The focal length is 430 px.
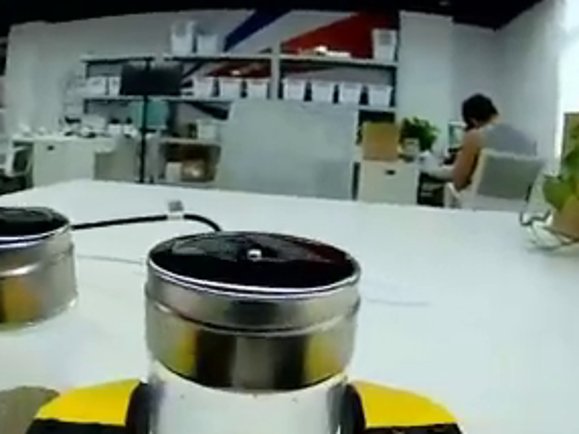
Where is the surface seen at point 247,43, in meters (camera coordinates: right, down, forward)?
(-0.502, -2.199, 5.094)

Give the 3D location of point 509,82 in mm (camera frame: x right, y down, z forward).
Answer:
(2718, -1586, 4536)

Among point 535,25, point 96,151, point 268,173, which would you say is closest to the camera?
point 268,173

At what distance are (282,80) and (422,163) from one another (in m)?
2.651

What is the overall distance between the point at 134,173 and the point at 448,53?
3980 mm

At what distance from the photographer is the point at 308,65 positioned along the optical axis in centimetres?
497.7

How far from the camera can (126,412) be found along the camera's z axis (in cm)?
8.6

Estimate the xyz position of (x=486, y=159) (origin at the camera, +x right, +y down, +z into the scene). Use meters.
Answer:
(1.100, -0.304, 2.175)

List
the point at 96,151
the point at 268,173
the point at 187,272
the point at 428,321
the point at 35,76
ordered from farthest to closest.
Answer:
the point at 35,76 > the point at 96,151 > the point at 268,173 > the point at 428,321 > the point at 187,272

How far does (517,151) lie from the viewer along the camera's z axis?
221.3 centimetres

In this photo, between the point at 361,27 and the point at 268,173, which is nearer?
the point at 268,173

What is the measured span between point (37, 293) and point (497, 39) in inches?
229.85

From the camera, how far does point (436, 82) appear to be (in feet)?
15.814

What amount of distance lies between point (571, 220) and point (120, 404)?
881 mm

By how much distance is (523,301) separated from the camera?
1.357 feet

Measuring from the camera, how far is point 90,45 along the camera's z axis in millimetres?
4963

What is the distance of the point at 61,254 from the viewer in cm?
11.3

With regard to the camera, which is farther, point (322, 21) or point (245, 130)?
point (322, 21)

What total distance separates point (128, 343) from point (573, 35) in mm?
4239

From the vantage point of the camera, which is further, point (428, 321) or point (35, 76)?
point (35, 76)

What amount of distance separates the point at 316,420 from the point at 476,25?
576.4cm

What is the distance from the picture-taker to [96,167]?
3.485 m

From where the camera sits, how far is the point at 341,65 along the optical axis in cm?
493.3
